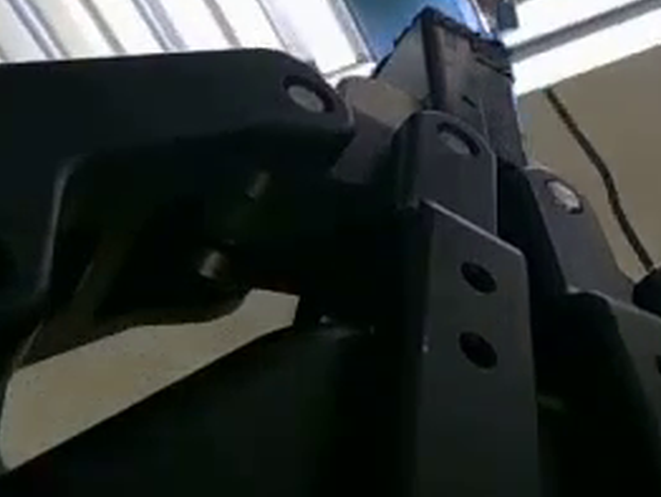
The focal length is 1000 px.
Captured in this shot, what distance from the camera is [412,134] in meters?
0.111

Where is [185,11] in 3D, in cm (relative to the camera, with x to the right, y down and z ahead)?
(-5.1, -8.4, 35.0)

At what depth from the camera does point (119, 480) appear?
6.8cm

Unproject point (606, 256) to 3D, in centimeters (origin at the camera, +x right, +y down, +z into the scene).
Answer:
(3.2, 0.1, 11.2)

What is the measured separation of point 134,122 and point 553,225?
0.157 feet

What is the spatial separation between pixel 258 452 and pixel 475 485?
0.051ft

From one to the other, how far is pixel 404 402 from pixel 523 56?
29.6 cm

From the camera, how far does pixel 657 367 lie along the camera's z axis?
0.089 meters

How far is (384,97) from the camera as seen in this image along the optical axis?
0.125m

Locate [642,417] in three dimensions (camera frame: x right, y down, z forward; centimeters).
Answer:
(2.6, 1.4, 8.2)

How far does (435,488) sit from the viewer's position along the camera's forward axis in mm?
67

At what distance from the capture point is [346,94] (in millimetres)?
120

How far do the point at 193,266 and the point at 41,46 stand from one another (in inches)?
11.28

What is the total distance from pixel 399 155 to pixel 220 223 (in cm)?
2.1

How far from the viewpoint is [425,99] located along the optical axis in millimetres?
130

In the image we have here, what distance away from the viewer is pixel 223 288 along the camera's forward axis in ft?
0.344

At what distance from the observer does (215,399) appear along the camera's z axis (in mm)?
76

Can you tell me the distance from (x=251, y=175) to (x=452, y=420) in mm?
37
